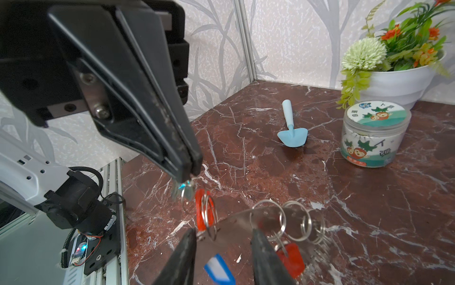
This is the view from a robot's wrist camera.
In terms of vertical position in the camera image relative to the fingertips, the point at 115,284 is further down.
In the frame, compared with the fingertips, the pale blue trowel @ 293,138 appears higher.
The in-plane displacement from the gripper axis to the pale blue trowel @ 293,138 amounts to 19 centimetres to the right and 9 centimetres down.
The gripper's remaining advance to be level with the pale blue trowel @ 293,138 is 31 centimetres.
